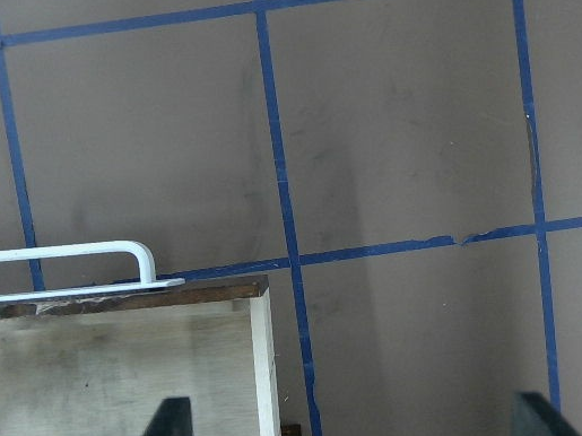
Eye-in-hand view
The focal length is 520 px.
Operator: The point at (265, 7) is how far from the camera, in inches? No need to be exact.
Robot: Close to 19 inches.
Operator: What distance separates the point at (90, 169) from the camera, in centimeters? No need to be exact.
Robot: Its depth is about 50 centimeters.
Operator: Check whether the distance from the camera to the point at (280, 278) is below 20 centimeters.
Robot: no
